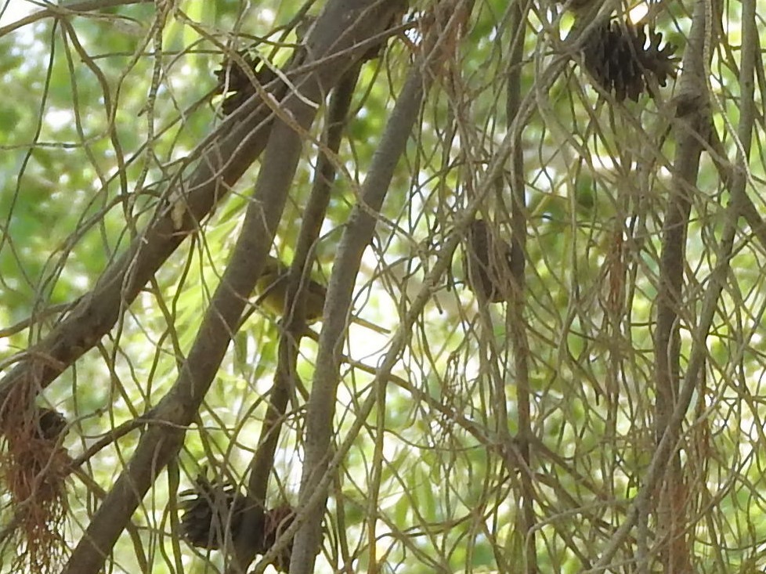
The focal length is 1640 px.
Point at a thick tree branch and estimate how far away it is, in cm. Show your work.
Position in the image: (293, 319)
Edges: (238, 570), (352, 69)
Apparent size = sqrt((352 - 238)^2 + (570 - 69)^2) = 514 px
True size ≈ 39.7 cm
Depth = focal length * true size / apparent size = 1640 * 39.7 / 514 = 126.7 cm
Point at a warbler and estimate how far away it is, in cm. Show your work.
Position in the image: (279, 293)
Edges: (258, 279), (388, 332)
Apparent size = sqrt((388 - 258)^2 + (332 - 279)^2) = 140 px
True size ≈ 11.4 cm
Depth = focal length * true size / apparent size = 1640 * 11.4 / 140 = 133.5 cm
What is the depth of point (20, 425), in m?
1.161
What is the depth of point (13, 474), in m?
1.151
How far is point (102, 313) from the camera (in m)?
1.199
